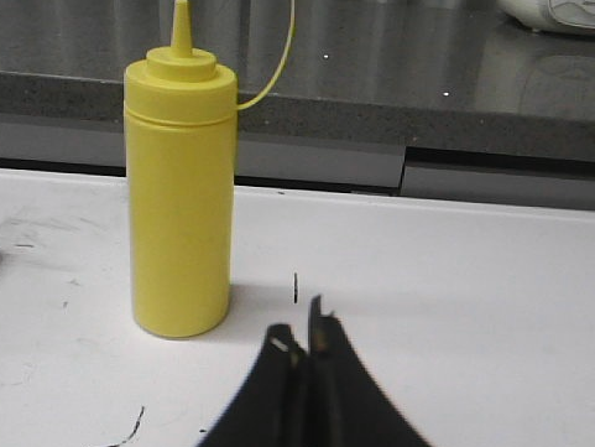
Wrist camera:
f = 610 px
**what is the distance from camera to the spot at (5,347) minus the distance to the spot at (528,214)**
-0.228m.

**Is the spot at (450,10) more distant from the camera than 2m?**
Nope.

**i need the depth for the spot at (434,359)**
0.400m.

